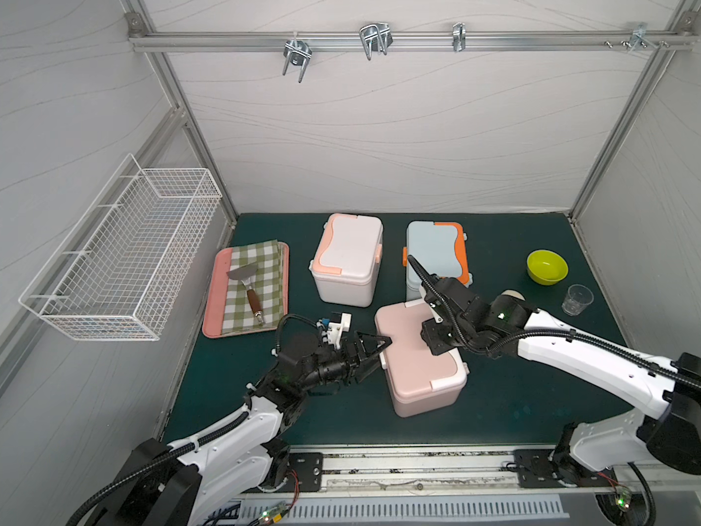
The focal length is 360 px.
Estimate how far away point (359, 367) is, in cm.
69.7
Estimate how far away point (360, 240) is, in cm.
96.6
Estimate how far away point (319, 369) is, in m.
0.695
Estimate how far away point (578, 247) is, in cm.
116.4
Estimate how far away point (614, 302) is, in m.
1.082
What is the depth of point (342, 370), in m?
0.716
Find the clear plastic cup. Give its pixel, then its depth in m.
(578, 296), 0.997 m
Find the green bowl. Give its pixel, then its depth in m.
(545, 267), 1.083 m
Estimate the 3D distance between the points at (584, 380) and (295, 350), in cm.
45.5
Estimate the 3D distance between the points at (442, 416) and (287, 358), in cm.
40.7
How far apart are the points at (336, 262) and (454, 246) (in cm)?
31.0
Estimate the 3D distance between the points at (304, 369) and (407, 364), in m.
0.214
